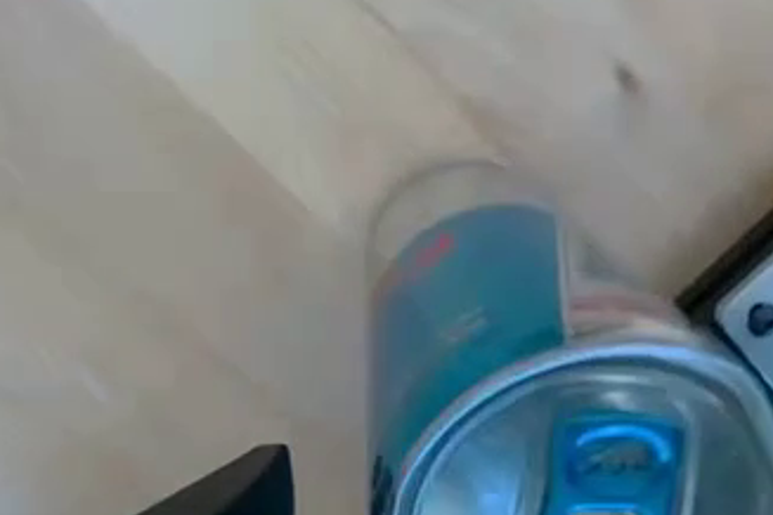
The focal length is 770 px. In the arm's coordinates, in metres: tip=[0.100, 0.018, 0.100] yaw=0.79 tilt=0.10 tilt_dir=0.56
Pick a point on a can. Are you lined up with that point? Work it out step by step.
Can: at (589, 513)
Where the gripper would land: (551, 484)
Error right in the image: about 0.001 m
Error up in the image: about 0.009 m, after correcting for the viewing angle (in raw pixels, the point is below the landing spot)
Image right, in the arm's axes = (cos(yaw), sin(yaw)) = (cos(0.79), sin(0.79)) = (0.704, 0.710)
Image up, in the arm's axes = (-sin(yaw), cos(yaw)) = (-0.710, 0.704)
Move = error right * image right + error up * image up = 0.001 * (0.704, 0.710) + 0.009 * (-0.710, 0.704) = (-0.006, 0.007) m
Target = tip + move = (0.100, 0.018) + (-0.006, 0.007) = (0.094, 0.025) m
Length of the move = sqrt((-0.006)^2 + 0.007^2) = 0.009 m
Lined up (within 0.02 m)? 0.009 < 0.02, so yes
